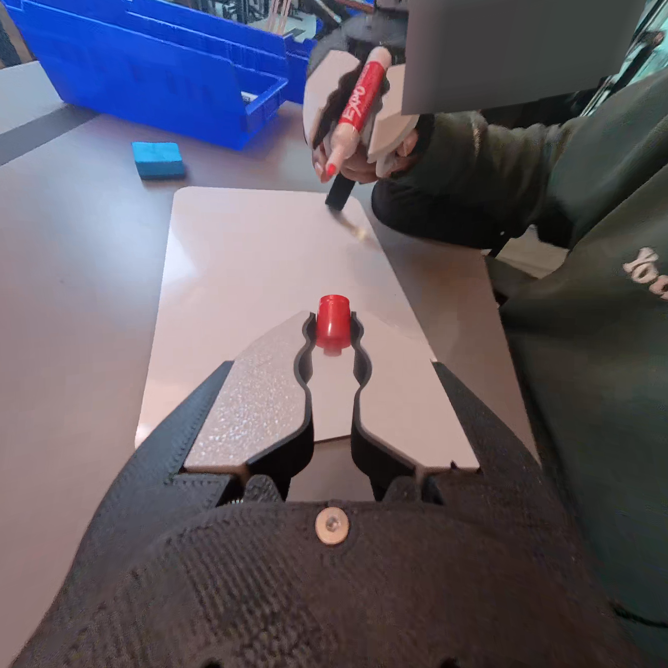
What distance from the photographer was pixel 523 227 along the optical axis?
38.0 centimetres

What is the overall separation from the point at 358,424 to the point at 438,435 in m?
0.02

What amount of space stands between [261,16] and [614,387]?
5.70 metres

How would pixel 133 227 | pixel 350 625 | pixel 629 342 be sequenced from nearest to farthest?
pixel 350 625
pixel 629 342
pixel 133 227

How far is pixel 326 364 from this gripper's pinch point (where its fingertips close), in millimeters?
93

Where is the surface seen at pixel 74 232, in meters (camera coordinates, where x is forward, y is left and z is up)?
(0.266, 0.246, 0.096)

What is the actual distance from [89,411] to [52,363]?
0.05 m

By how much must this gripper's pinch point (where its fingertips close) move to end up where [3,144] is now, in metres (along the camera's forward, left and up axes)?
(0.182, 0.384, 0.212)

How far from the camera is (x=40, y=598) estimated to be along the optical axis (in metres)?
0.13

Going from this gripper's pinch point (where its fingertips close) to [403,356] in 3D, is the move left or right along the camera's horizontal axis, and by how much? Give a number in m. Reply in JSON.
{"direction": "right", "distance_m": 0.024}

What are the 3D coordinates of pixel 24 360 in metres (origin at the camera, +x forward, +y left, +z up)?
(0.190, 0.210, -0.018)

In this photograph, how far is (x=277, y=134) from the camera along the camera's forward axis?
1.567 feet

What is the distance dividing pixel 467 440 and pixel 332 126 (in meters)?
0.23

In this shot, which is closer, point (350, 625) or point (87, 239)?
point (350, 625)

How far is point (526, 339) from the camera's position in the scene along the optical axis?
0.900ft

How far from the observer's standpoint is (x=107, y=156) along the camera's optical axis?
35.0cm

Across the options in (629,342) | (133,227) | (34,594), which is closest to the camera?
(34,594)

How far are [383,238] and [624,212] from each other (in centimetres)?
21.7

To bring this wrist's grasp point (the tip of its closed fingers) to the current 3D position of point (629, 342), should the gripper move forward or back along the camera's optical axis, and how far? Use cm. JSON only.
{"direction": "forward", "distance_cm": 5.1}

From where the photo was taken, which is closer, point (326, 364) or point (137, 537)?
point (137, 537)

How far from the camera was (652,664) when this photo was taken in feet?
0.47

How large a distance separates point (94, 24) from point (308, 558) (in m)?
0.56

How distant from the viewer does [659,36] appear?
1.965 ft

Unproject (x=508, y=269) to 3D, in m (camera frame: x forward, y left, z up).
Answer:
(0.483, -0.301, 0.111)

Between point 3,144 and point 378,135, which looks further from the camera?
point 3,144

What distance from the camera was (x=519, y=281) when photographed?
46.9 centimetres

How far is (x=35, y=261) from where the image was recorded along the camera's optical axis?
0.24 m
